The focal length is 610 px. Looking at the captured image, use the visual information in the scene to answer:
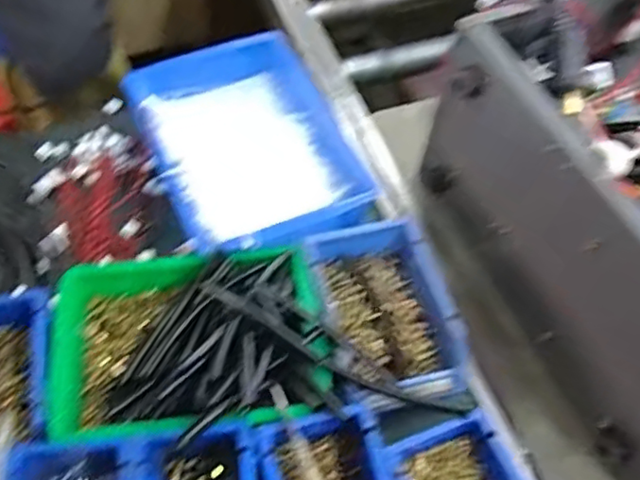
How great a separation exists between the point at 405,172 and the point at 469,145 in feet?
0.534

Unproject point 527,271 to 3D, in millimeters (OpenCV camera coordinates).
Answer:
(216, 34, 655)

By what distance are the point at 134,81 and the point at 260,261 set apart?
1.048ft

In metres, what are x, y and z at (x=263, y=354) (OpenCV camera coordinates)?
(-0.052, 0.103, 0.546)

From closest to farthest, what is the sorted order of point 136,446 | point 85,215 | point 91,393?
point 136,446, point 91,393, point 85,215

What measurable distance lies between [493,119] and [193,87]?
0.383 meters

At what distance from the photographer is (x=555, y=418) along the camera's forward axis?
629 millimetres

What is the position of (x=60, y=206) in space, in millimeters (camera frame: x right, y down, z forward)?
(-310, -40, 717)

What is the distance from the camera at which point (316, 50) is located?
3.108 ft

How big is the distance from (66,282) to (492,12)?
0.490 meters

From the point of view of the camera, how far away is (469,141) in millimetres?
660

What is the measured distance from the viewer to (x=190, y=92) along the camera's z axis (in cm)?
78.6

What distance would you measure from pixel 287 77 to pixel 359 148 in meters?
0.133

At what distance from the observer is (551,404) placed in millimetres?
633

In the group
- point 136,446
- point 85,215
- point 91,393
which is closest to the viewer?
point 136,446

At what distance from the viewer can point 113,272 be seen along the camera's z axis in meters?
0.623

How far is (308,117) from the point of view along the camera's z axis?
77.0cm

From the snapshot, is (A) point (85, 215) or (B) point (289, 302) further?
(A) point (85, 215)

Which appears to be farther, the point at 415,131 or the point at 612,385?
the point at 415,131

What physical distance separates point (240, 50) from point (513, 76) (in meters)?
0.371

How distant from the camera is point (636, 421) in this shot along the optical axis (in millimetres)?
582

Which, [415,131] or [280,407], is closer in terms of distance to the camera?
[280,407]

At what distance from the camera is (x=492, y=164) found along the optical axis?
2.129ft
